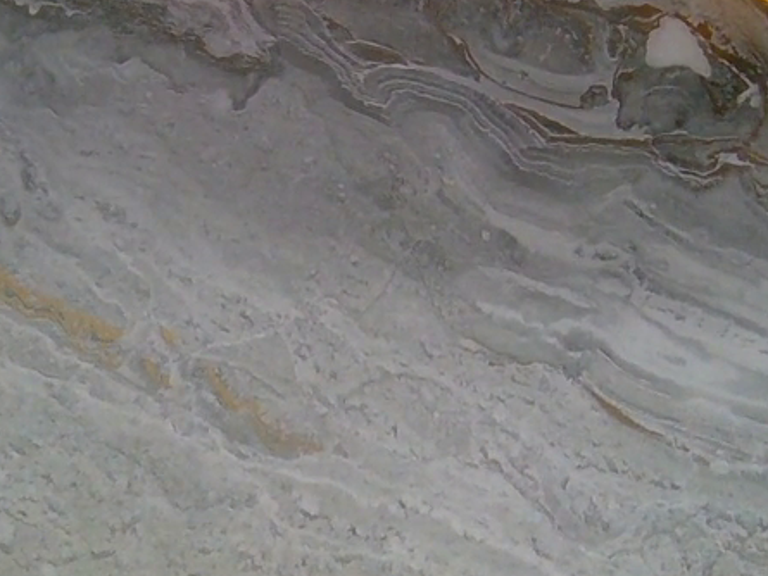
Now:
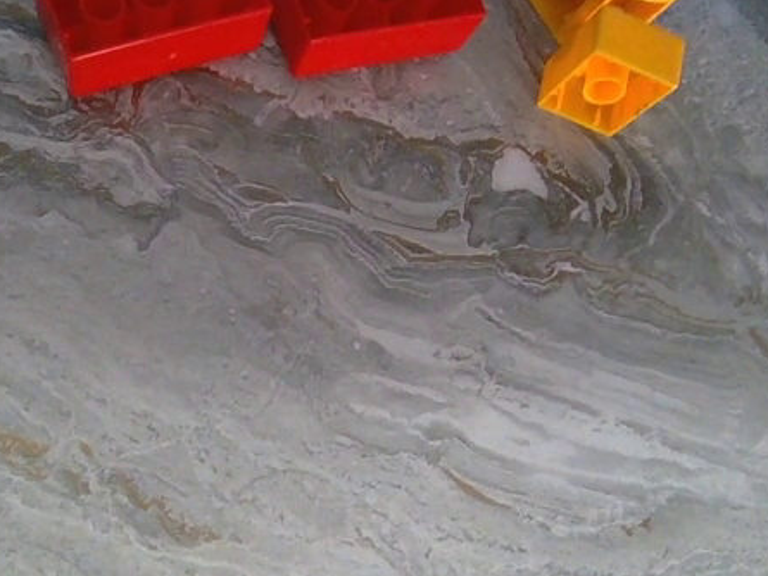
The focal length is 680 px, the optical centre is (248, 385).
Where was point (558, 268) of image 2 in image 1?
[722, 160]
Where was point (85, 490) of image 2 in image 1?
[165, 384]
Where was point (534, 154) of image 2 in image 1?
[696, 26]
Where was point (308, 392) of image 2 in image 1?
[428, 285]
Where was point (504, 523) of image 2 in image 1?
[655, 453]
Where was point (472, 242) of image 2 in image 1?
[621, 124]
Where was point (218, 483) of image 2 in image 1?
[321, 385]
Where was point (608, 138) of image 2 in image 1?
out of view
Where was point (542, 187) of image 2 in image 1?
[705, 64]
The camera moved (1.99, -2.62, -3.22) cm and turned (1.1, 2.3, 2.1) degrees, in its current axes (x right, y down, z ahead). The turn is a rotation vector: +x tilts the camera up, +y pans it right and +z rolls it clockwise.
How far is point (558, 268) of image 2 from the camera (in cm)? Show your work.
In image 1: (722, 160)
Lens distortion: too large to triangulate
Depth: about 23.4 cm
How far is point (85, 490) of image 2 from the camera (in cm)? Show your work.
In image 1: (165, 384)
Lens distortion: small
With the camera's turn undone = (165, 384) rotated by (-1.1, -2.3, -2.1) degrees = (137, 401)
Shift in y = 401 - 490 = -89 px
Pixels from centre = 401 - 385 = 16 px
Depth = (focal length * move down - pixels from centre * move ahead) / shift = (680 * (-2.62) - 16 * (-3.22)) / (-89) = (-1781.6 - (-51.52)) / (-89) = -1730.08 / (-89) = 19.4 cm
